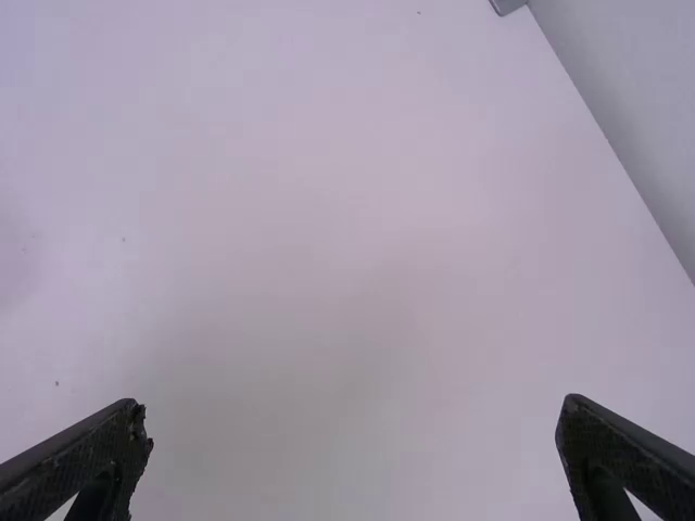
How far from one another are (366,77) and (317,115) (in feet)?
0.134

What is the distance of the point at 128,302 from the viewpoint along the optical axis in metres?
0.182

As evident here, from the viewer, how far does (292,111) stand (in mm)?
223

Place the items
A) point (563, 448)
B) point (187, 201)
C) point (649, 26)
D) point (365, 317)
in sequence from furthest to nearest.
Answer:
1. point (649, 26)
2. point (365, 317)
3. point (187, 201)
4. point (563, 448)

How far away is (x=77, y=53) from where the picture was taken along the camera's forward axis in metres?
0.189

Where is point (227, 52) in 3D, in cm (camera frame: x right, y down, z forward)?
(-6.2, -10.8, 21.4)

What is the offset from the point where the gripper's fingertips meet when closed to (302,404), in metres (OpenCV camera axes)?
(-0.023, 0.032, 0.109)

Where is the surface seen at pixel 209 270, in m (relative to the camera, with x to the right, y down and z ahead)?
(-0.065, 0.002, 0.196)

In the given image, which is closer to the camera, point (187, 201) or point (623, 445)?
point (623, 445)

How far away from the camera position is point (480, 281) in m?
0.251

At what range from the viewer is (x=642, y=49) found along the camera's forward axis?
0.937 feet

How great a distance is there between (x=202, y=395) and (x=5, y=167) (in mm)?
125

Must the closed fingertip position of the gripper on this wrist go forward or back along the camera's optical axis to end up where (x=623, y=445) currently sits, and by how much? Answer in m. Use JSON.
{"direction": "back", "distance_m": 0.023}

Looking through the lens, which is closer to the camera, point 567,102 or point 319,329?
point 319,329

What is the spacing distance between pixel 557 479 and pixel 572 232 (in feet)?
0.510

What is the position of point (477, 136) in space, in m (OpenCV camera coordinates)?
(0.081, -0.081, 0.267)

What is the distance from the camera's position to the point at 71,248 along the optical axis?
0.177m

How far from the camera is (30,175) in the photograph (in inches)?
6.92

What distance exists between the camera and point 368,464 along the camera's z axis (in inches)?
8.30

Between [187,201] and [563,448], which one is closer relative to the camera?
[563,448]

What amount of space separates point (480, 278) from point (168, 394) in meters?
0.177

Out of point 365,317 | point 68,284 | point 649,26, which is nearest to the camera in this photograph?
point 68,284

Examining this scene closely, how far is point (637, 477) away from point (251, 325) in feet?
0.528

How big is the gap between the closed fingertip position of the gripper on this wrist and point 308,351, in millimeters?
115

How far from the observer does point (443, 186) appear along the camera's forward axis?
0.252 meters

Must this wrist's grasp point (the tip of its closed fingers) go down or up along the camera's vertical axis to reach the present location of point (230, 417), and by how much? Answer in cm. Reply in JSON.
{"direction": "down", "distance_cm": 3.3}

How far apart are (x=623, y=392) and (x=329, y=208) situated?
0.760 feet
